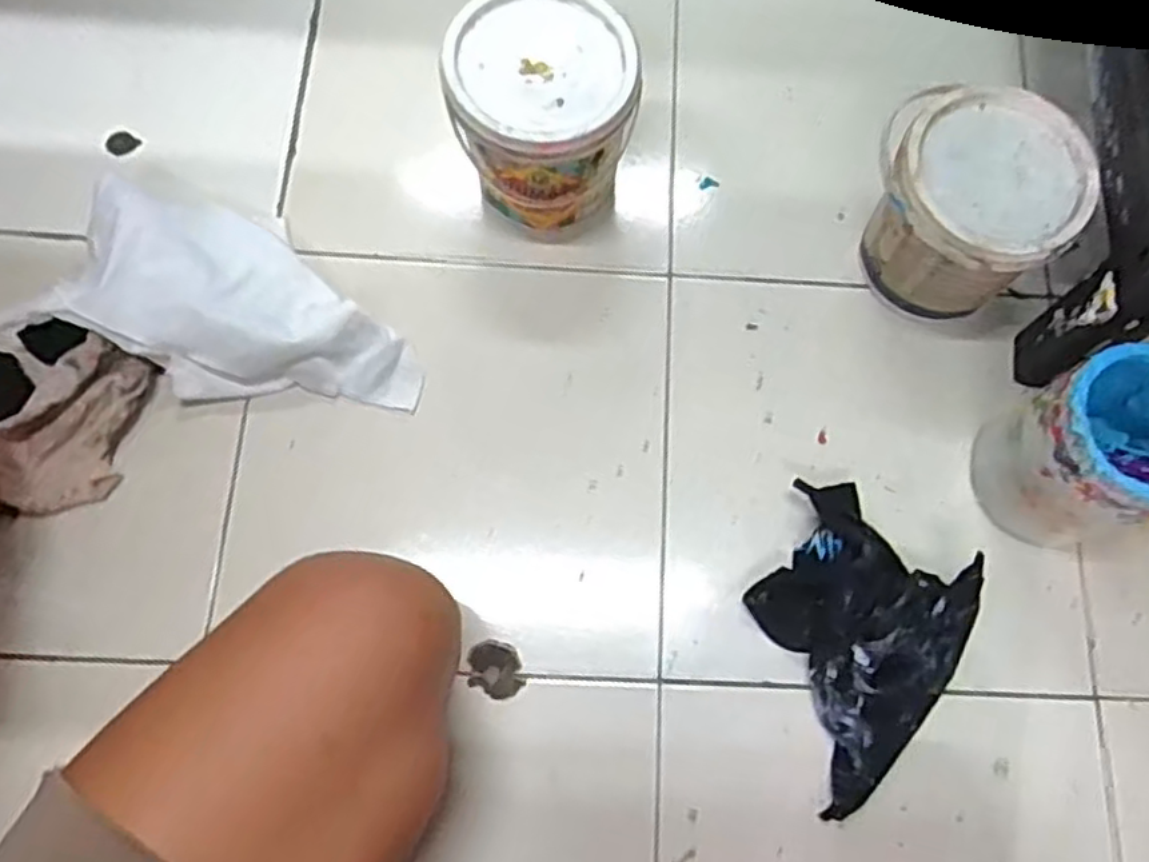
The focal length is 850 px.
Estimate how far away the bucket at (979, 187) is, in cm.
60.0
